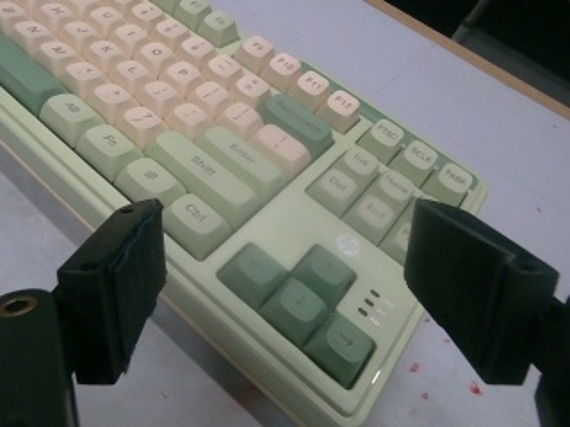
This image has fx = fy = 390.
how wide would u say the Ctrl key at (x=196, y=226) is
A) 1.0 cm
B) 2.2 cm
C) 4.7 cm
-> B)
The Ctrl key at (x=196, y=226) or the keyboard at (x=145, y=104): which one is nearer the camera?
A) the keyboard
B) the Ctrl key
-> B)
